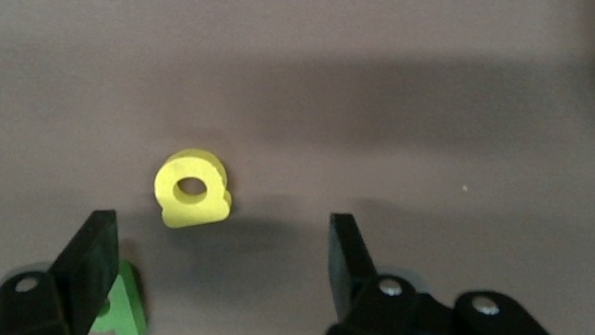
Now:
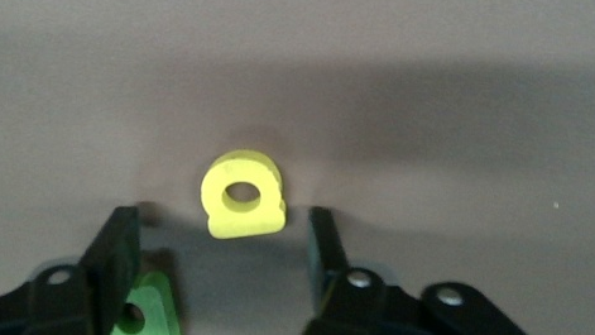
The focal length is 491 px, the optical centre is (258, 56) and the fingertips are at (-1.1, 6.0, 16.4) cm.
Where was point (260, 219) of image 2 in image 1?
[208, 209]
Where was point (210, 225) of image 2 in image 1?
[163, 216]
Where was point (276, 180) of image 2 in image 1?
[220, 175]
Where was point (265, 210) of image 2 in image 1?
[212, 201]
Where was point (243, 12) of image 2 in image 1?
[186, 27]
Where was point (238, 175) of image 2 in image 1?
[187, 171]
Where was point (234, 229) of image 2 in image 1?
[185, 219]
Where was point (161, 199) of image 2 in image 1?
[120, 193]
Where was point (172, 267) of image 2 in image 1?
[133, 255]
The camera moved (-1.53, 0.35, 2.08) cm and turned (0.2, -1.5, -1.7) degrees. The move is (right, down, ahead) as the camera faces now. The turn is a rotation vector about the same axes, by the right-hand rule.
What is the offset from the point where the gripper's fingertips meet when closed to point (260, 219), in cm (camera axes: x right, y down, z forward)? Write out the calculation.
Same point in image 1: (208, 209)
Lens distortion: small
Corrected for the turn = (208, 209) rotated by (-0.2, 1.5, 1.7) degrees = (216, 209)
Shift in x = 216 - 260 = -44 px
Pixels from centre = 216 - 258 = -42 px
Depth = (focal length * move right - pixels from centre * move ahead) / shift = (491 * (-1.53) - (-42) * 2.08) / (-44) = (-751.23 - (-87.36)) / (-44) = -663.87 / (-44) = 15.1 cm
Right of the camera = (x - centre x) * depth / focal length = (260 - 258) * 15.1 / 491 = 0.1 cm
Down from the camera = (y - centre y) * depth / focal length = (219 - 56) * 15.1 / 491 = 5.0 cm
From the fingertips = (right, down, depth) - fingertips = (0.1, 5.0, 15.1) - (-1.1, 6.0, 16.4) = (1.2, -1.0, -1.3) cm
Between the fingers? maybe
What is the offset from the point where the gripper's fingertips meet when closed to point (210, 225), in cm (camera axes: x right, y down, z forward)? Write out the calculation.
Same point in image 1: (163, 216)
Lens distortion: small
Corrected for the turn = (163, 216) rotated by (-0.2, 1.5, 1.7) degrees = (171, 214)
Shift in x = 171 - 210 = -39 px
Pixels from centre = 171 - 258 = -87 px
Depth = (focal length * move right - pixels from centre * move ahead) / shift = (491 * (-1.53) - (-87) * 2.08) / (-39) = (-751.23 - (-180.96)) / (-39) = -570.27 / (-39) = 14.6 cm
Right of the camera = (x - centre x) * depth / focal length = (210 - 258) * 14.6 / 491 = -1.4 cm
Down from the camera = (y - centre y) * depth / focal length = (225 - 56) * 14.6 / 491 = 5.0 cm
From the fingertips = (right, down, depth) - fingertips = (-1.4, 5.0, 14.6) - (-1.1, 6.0, 16.4) = (-0.3, -1.0, -1.8) cm
Between the fingers? maybe
